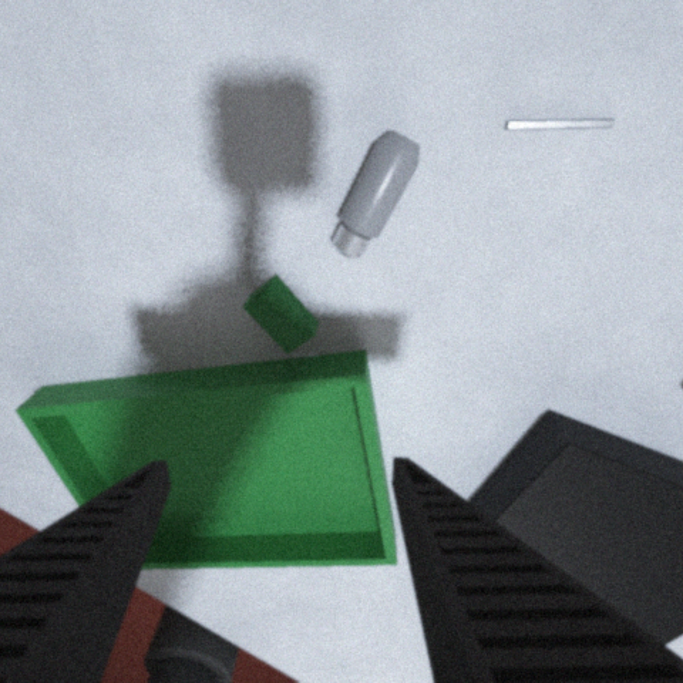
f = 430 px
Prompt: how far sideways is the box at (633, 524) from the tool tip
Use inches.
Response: Right 7.6 inches.

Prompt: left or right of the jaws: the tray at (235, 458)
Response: Left.

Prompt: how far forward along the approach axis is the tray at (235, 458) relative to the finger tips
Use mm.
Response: Approximately 138 millimetres.

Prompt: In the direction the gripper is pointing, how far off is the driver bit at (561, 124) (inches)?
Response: Approximately 3.5 inches.

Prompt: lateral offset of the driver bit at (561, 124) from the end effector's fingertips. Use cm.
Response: Right 11.1 centimetres.

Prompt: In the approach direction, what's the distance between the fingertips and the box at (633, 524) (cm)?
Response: Approximately 8.4 centimetres.

